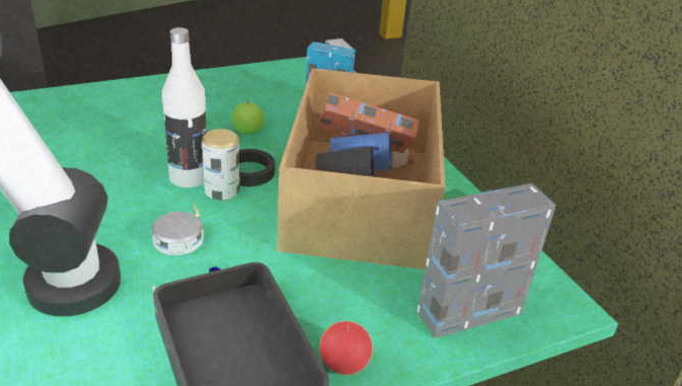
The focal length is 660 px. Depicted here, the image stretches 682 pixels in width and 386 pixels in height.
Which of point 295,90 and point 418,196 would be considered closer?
point 418,196

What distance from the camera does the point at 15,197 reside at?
881 mm

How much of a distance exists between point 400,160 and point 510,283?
422 millimetres

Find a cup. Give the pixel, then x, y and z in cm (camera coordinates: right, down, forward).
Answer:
(348,161), at (1.2, -5.5, 114.7)

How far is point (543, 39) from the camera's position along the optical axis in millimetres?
1406

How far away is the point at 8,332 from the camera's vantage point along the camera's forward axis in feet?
3.099

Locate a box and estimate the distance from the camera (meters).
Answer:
(482, 257), 0.932 meters

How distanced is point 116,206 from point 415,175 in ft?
1.926

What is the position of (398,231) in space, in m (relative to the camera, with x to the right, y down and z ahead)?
(0.094, 0.063, 1.083)

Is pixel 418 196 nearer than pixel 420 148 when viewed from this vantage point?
Yes

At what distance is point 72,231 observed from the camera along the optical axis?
896 millimetres

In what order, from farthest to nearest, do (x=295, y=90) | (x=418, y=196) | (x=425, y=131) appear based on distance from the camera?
(x=295, y=90)
(x=425, y=131)
(x=418, y=196)

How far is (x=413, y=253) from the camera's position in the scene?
1106mm

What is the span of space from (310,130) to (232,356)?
599 millimetres

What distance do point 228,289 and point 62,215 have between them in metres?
0.279

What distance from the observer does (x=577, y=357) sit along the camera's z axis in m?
1.507

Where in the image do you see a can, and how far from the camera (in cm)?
[177,233], 109.8 cm

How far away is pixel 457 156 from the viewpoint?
179.5 cm

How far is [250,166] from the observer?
1.341 m

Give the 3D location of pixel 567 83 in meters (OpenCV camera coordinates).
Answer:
(0.467, -0.225, 1.367)
